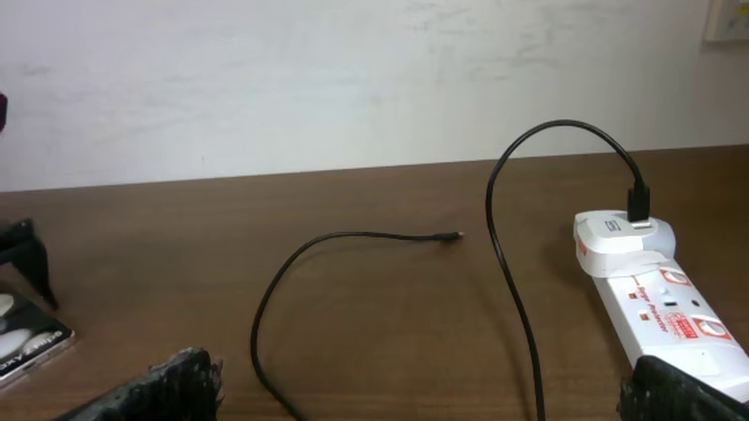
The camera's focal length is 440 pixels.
<question>How far apart sideways are the gripper tips and the phone at [36, 337], and in what direction?
a) left by 12.9 inches
b) right by 12.9 inches</question>
<answer>a</answer>
<question>Camera-to-phone at [36, 337] range?
a) 14.3 inches
b) 21.5 inches
c) 9.4 inches
d) 32.6 inches</question>
<answer>a</answer>
